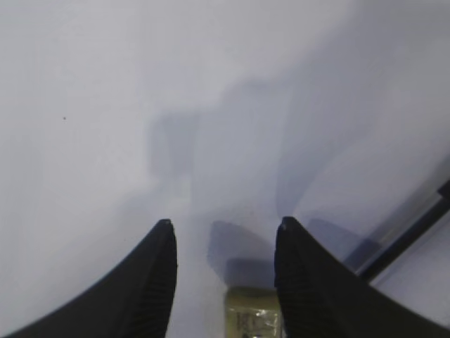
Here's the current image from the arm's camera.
To line up with the pen at (x=415, y=229), the gripper must shift right.
To point straight at the eraser at (x=254, y=317), the robot's hand shifts in its camera picture down.
The side-to-side move that centers the gripper on the eraser at (x=254, y=317) is 1.2 cm right.
